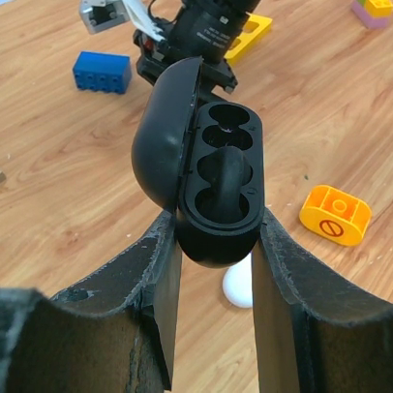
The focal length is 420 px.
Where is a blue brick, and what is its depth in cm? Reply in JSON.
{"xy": [102, 71], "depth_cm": 51.7}
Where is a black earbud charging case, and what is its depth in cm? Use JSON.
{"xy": [211, 171], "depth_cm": 12.2}
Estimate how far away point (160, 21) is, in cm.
40.3
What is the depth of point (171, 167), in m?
0.106
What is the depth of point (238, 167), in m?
0.117
